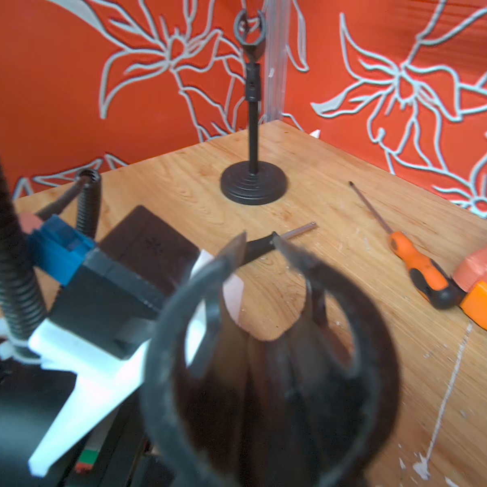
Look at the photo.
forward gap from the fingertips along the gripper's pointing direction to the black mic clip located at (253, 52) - 0.336 meters
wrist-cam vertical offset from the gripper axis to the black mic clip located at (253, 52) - up 0.128 meters
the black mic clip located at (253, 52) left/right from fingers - left 0.023 meters
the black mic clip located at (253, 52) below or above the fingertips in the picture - above
